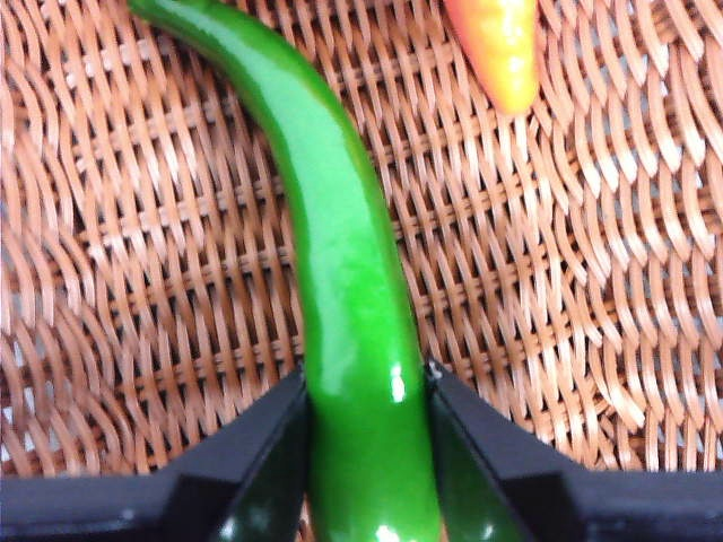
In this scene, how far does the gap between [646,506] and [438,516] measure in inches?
1.75

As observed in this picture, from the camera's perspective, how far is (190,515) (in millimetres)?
71

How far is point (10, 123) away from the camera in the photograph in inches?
5.88

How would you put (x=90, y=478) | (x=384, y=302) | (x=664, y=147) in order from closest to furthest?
(x=90, y=478)
(x=384, y=302)
(x=664, y=147)

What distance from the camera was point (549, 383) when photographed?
152 millimetres

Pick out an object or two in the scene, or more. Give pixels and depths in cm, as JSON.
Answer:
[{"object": "yellow-orange fruit", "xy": [497, 45], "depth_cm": 13.6}, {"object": "green pepper", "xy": [339, 259], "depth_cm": 11.4}]

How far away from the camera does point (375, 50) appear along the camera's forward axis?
5.96 inches

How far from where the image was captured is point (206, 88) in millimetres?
153

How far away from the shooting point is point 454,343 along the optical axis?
15.3 centimetres

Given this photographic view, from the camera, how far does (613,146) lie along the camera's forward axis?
0.152m

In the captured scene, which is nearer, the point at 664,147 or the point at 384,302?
the point at 384,302

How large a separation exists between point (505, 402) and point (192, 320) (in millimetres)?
97

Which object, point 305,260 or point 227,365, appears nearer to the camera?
point 305,260

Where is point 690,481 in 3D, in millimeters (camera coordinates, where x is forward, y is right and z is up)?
(67, 42, -27)

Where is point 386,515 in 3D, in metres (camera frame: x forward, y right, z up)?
(0.103, 0.003, -0.049)

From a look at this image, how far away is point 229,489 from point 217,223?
9.3 cm

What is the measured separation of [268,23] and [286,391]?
0.351ft

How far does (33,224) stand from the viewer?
153 mm
